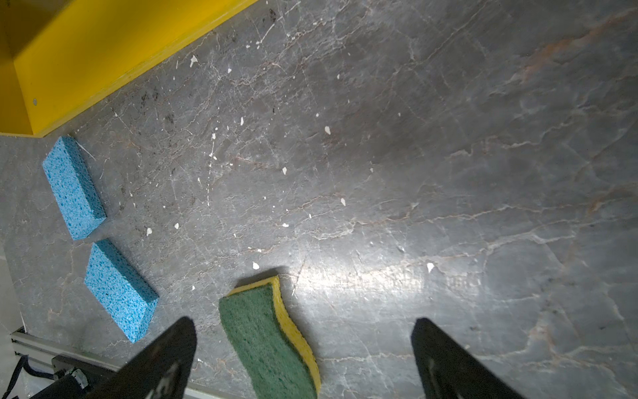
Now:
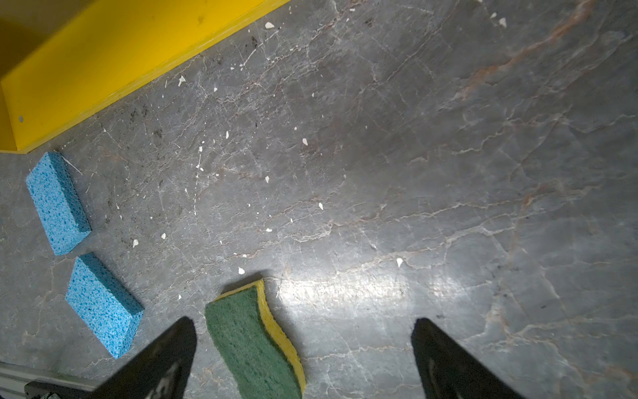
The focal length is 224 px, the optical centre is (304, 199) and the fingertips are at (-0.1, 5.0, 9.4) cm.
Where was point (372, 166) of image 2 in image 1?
[405, 160]
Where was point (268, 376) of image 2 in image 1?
[282, 375]
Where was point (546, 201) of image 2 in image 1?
[619, 207]
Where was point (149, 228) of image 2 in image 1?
[162, 217]
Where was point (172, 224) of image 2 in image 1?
[185, 214]
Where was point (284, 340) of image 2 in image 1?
[300, 339]
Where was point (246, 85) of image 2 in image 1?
[263, 65]
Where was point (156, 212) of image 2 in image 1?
[169, 201]
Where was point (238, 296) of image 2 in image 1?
[252, 293]
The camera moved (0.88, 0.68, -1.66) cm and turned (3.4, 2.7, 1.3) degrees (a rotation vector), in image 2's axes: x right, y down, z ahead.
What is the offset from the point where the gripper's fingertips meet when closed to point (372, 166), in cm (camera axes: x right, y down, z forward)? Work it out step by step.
Same point in image 1: (405, 160)
Lens distortion: small
Without the rotation = (405, 160) rotated by (-3.4, -2.7, -1.3) degrees = (391, 172)
Disparity in x = 391 - 372 = 19 px
Pixels from centre = 391 - 304 = 87 px
Depth = (focal length * move right - pixels from centre * move ahead) / disparity = (224 * 0.88 - 87 * (-1.66)) / 19 = (197.12 - (-144.42)) / 19 = 341.54 / 19 = 18.0 cm
Right of the camera ~ 5.5 cm
Down from the camera ~ -2.5 cm
From the fingertips = (right, down, depth) - fingertips = (5.5, -2.5, 18.0) - (-0.1, 5.0, 9.4) = (5.6, -7.5, 8.6) cm
Would closing now pinch that exact spot? no
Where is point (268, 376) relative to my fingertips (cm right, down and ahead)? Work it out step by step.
Same point in image 1: (282, 375)
Lens distortion: small
Without the rotation = (282, 375) rotated by (-3.4, -2.7, -1.3) degrees = (274, 399)
Disparity in y = 399 - 376 = 23 px
Pixels from centre = 399 - 199 = 200 px
Depth = (focal length * move down - pixels from centre * move ahead) / disparity = (224 * 0.68 - 200 * (-1.66)) / 23 = (152.32 - (-332)) / 23 = 484.32 / 23 = 21.1 cm
Right of the camera ~ -3.4 cm
Down from the camera ~ 15.7 cm
From the fingertips = (right, down, depth) - fingertips = (-3.4, 15.7, 21.1) - (-0.1, 5.0, 9.4) = (-3.3, 10.7, 11.7) cm
Would closing now pinch that exact spot? no
